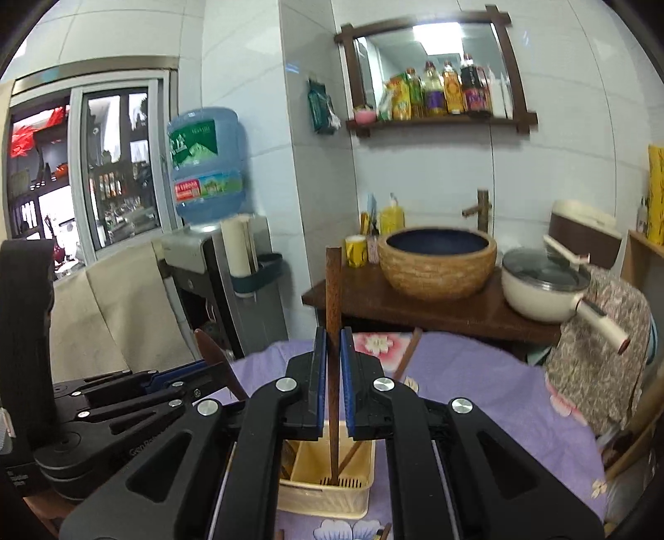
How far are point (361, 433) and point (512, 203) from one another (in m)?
1.019

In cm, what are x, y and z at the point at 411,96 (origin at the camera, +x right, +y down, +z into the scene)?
(29.0, -62.4, 74.7)

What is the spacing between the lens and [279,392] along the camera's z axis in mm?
74

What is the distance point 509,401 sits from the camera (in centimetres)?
30.9

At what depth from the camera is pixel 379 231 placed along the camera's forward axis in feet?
3.356

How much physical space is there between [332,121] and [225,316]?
744 millimetres

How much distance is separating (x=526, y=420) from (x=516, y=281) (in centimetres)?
35.2

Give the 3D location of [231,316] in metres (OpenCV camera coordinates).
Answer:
(-0.331, 0.160, 0.788)

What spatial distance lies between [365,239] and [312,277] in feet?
0.900

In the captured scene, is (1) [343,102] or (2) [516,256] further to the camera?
(1) [343,102]

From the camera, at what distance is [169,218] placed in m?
0.883

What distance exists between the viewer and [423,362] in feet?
1.509

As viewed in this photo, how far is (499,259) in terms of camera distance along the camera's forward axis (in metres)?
0.824

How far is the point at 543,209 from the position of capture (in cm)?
69.9

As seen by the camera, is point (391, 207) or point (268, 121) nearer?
point (268, 121)

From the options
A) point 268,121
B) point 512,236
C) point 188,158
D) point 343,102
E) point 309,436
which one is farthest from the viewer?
point 343,102

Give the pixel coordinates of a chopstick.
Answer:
[333, 290]

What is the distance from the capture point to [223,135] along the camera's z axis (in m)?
0.689
